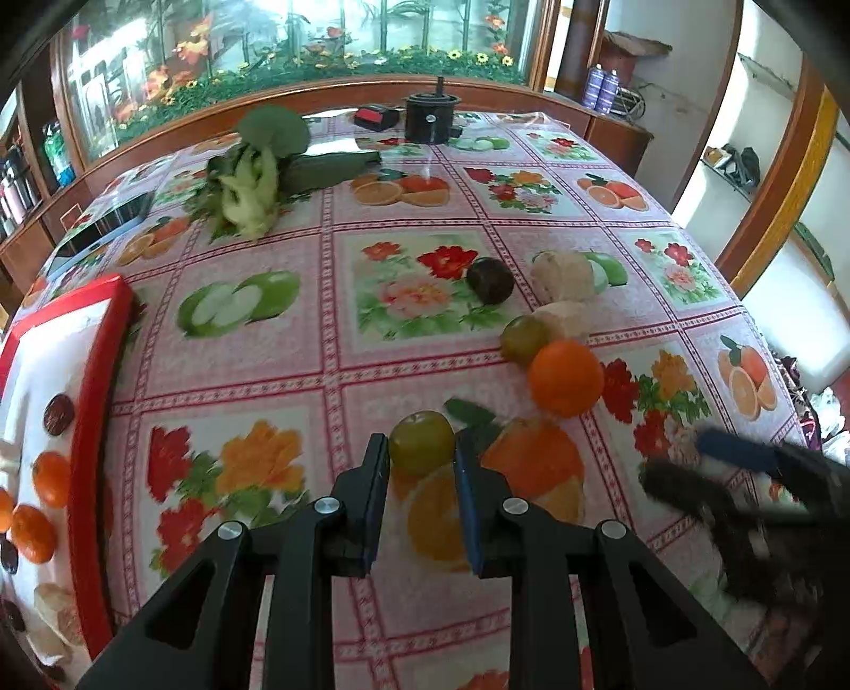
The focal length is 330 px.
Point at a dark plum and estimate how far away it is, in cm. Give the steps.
Position in the image: (490, 280)
Endpoints: (474, 259), (506, 300)
Size in the image = √((506 - 474)² + (300 - 259)²) = 52 px
Physical size ≈ 2.9 cm
Depth = focal length · physical size / size in the image = 330 · 2.9 / 52 = 18.4 cm
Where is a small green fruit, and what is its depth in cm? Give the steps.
Position in the image: (423, 441)
Endpoints: (406, 417), (434, 470)
Size in the image = √((434 - 406)² + (470 - 417)²) = 60 px
Physical size ≈ 2.2 cm
Depth = focal length · physical size / size in the image = 330 · 2.2 / 60 = 12.1 cm
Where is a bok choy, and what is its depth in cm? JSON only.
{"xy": [255, 181], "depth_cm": 20.3}
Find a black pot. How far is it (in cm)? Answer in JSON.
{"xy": [431, 117], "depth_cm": 30.5}
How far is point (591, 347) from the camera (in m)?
0.17
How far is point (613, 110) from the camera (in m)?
0.89
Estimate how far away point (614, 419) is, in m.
0.15
